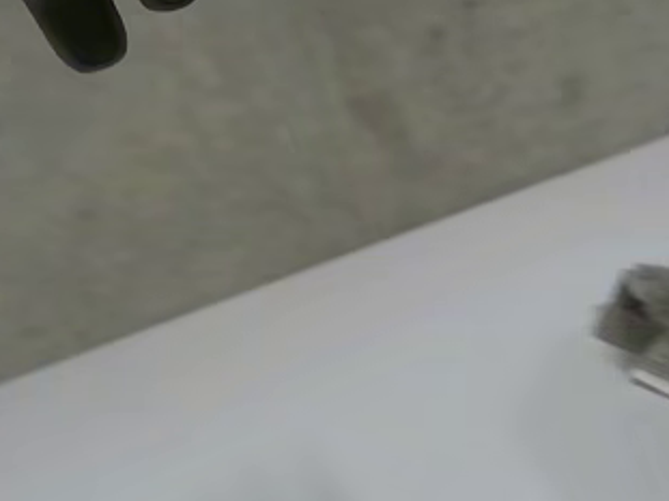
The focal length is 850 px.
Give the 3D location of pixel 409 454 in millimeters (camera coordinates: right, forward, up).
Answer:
(37, 412, -100)

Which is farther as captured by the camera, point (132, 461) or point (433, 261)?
point (433, 261)

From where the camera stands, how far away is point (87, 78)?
25.04 inches

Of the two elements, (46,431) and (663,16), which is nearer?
(46,431)

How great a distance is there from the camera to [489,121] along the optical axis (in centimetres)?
72.9

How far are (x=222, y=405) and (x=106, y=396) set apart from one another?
107mm

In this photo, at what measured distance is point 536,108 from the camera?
0.738m

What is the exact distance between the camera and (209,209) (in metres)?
0.681

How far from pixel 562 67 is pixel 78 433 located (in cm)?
49.4

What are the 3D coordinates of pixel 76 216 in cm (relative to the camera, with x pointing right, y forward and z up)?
(-19.1, 65.5, 2.6)

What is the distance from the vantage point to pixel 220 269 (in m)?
0.694

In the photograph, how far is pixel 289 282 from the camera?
2.280 feet

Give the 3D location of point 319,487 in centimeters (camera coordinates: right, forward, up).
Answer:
(-0.7, 41.0, -11.5)

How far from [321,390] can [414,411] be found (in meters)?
0.072

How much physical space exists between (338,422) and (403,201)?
301mm

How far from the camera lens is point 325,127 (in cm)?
69.1

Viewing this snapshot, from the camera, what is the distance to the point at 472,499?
36.6 centimetres

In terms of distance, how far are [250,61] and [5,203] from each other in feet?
0.681

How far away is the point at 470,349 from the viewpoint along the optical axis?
1.630 ft

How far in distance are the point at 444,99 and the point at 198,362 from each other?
30.0 centimetres
